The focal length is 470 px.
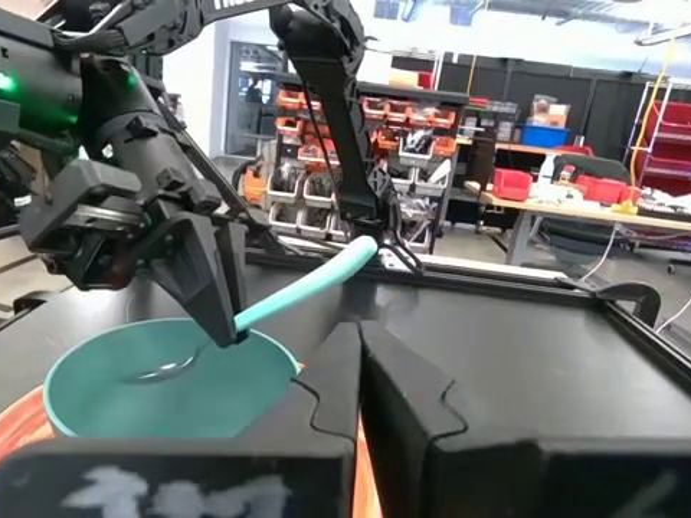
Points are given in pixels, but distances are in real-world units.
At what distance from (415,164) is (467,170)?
0.700 m

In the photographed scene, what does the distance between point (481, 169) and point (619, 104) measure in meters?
1.979

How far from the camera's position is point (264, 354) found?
328mm

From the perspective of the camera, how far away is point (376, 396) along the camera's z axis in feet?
0.273

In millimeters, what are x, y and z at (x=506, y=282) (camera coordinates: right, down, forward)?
(234, 35, 706)

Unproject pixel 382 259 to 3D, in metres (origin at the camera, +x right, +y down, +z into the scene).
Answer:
(0.053, 0.001, 0.701)

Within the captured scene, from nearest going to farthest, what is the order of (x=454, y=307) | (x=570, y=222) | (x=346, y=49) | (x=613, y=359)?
(x=346, y=49), (x=613, y=359), (x=454, y=307), (x=570, y=222)

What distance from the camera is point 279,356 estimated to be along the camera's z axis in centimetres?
31.8

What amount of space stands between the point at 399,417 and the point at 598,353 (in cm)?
56.8

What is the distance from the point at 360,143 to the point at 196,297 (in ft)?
1.338

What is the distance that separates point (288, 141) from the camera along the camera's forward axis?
6.455 feet

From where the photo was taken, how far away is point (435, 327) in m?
0.560

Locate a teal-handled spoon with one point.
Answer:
[301, 281]

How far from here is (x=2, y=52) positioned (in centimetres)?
22.0

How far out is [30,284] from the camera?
2.068 meters

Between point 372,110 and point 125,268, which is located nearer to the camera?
point 125,268

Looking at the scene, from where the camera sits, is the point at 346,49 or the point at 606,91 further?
the point at 606,91

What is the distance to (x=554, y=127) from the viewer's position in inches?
129.37
